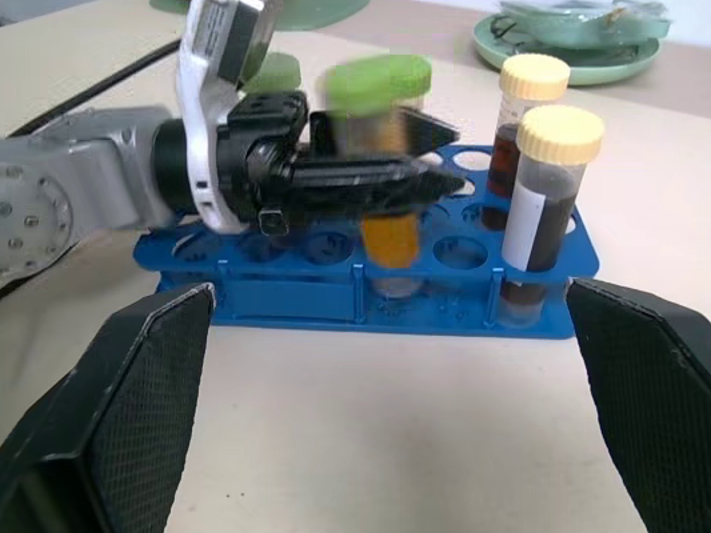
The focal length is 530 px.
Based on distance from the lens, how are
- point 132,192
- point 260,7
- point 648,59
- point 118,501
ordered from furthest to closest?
point 648,59, point 132,192, point 260,7, point 118,501

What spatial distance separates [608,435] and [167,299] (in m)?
0.074

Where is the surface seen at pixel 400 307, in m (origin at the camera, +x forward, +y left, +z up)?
(0.281, -0.024, -0.022)

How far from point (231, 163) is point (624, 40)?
45.7 cm

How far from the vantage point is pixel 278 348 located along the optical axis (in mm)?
278

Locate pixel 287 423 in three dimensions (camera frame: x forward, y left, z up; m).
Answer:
(0.243, 0.032, -0.073)

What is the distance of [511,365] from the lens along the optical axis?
0.878 ft

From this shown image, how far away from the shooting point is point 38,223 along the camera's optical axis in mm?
220

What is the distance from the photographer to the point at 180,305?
8.2cm

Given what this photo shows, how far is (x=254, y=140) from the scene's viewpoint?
8.80 inches

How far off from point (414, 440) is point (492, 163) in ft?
0.546

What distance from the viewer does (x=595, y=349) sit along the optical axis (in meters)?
0.091

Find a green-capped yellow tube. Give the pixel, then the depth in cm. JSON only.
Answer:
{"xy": [390, 240], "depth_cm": 25.6}

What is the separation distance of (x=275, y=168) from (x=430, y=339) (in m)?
0.124

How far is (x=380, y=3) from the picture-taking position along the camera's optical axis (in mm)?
751

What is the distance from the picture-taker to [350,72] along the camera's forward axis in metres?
0.254

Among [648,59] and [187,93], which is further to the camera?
[648,59]
